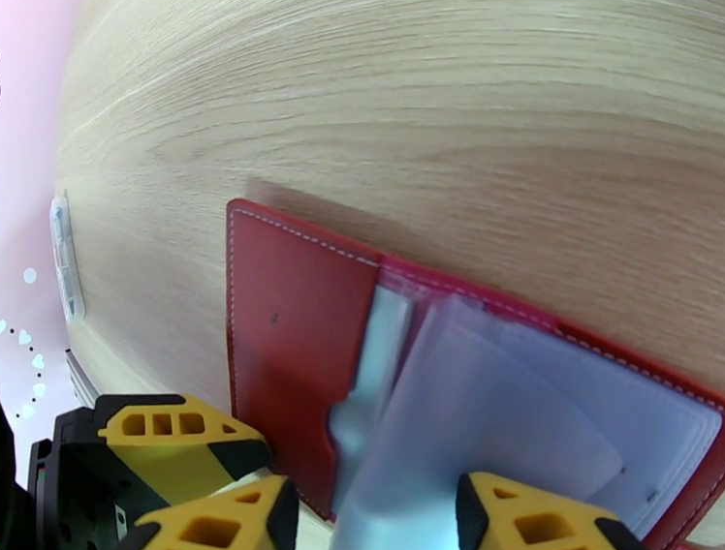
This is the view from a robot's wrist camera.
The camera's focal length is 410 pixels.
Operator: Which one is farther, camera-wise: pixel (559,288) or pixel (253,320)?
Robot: Pixel (253,320).
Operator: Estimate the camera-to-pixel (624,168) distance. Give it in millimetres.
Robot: About 64 mm.
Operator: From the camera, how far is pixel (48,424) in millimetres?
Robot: About 453 mm.
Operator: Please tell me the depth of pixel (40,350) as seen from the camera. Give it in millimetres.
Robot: About 437 mm.
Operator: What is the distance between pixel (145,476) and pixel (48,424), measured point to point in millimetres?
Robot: About 551 mm.
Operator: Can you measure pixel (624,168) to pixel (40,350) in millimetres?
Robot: About 655 mm.
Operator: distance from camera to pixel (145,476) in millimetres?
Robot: About 125 mm.
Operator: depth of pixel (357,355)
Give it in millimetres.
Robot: About 106 mm.
